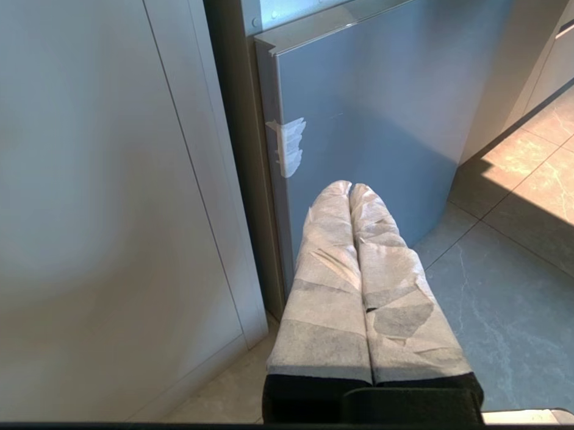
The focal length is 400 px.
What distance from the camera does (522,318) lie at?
103.4 cm

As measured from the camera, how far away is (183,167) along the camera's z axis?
0.541 meters

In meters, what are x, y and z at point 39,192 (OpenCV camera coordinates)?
(-0.258, -0.023, 0.431)

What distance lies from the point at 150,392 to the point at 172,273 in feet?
1.072

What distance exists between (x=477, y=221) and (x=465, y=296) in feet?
1.000

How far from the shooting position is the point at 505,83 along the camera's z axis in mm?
1193

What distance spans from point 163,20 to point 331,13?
223 mm

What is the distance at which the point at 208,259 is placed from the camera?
690 mm

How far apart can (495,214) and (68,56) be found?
1.288 meters

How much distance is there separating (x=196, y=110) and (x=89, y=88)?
12.9 centimetres

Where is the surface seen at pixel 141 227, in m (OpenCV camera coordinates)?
(-0.196, 0.017, 0.551)

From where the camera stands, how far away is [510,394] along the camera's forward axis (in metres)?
0.908

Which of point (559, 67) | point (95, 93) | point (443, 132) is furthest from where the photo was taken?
point (559, 67)

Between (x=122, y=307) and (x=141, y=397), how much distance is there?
11.65 inches

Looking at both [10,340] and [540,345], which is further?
[540,345]

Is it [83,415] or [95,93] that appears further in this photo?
[83,415]

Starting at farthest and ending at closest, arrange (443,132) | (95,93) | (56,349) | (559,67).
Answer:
(559,67)
(443,132)
(56,349)
(95,93)

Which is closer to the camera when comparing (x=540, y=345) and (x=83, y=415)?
(x=83, y=415)

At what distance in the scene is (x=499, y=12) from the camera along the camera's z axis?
740 mm

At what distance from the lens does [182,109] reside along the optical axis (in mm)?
491

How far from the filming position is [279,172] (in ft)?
1.922

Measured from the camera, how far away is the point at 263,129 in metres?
0.551

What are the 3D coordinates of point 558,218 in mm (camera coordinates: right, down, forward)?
(902, 13, 1255)
